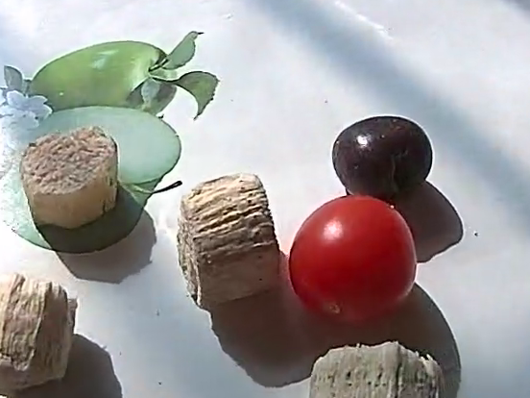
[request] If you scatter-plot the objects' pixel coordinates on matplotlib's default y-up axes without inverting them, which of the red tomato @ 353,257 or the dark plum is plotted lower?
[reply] the dark plum
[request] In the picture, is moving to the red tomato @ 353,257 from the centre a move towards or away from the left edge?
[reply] away from
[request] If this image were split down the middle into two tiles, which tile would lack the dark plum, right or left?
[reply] left
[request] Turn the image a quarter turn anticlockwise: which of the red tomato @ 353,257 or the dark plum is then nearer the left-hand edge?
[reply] the dark plum
